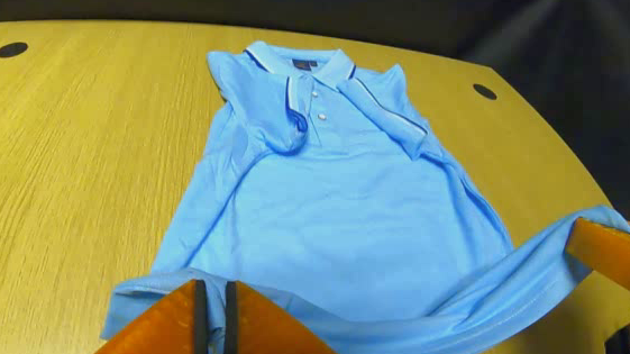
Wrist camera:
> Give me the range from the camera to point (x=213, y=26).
~53.2 cm
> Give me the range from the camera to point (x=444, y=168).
~38.7 cm
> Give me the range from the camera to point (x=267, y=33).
~55.7 cm
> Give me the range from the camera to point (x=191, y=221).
~25.5 cm
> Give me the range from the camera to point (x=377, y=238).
~30.0 cm
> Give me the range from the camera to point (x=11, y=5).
~37.8 cm
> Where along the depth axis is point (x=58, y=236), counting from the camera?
~21.4 cm
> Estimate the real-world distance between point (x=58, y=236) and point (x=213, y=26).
~46.8 cm
